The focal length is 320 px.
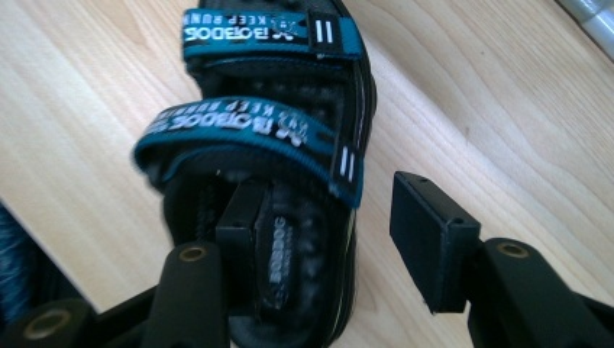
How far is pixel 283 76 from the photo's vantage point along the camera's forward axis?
0.126 m

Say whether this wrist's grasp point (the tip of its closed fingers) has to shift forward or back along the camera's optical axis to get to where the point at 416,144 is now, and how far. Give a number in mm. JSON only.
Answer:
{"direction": "forward", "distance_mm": 56}

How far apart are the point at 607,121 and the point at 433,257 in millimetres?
163

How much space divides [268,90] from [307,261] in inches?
2.76

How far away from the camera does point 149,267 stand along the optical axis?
0.176m

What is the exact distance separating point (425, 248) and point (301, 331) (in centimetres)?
6.8

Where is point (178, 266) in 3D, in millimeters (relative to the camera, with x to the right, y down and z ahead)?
(-26, 19, 64)

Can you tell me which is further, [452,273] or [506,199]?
[506,199]

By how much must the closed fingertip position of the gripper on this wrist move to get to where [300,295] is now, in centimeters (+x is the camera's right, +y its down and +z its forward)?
(-1.1, 3.9, 1.0)

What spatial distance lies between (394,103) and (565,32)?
97 mm

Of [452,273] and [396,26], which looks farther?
[396,26]

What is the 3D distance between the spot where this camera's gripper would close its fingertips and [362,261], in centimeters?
7.3

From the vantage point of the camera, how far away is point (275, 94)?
13.1 cm

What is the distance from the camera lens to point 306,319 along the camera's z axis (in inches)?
4.85

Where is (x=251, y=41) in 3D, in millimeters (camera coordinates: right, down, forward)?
(-21, -51, 119)

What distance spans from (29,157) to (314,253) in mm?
176

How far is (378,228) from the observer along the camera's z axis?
0.557 ft

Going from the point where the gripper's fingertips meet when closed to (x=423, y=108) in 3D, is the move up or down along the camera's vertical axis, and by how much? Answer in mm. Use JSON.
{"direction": "up", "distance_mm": 44}

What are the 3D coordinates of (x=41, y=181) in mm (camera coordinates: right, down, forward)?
(-151, 4, 178)

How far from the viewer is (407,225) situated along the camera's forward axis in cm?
9.1

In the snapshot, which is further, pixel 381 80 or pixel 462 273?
pixel 381 80

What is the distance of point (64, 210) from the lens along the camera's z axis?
0.178m

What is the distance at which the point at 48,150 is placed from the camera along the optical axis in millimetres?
178

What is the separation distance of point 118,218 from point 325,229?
5.00 inches

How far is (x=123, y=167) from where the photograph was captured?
17.6 cm
